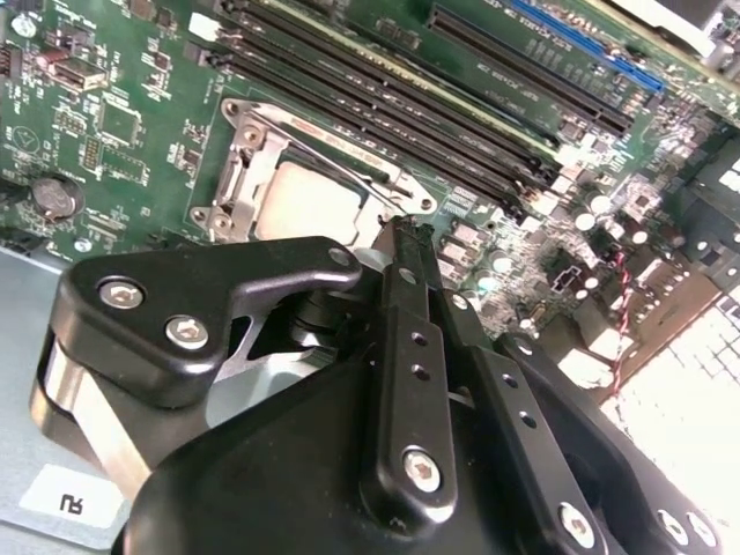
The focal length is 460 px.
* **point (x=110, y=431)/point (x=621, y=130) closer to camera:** Point (x=110, y=431).
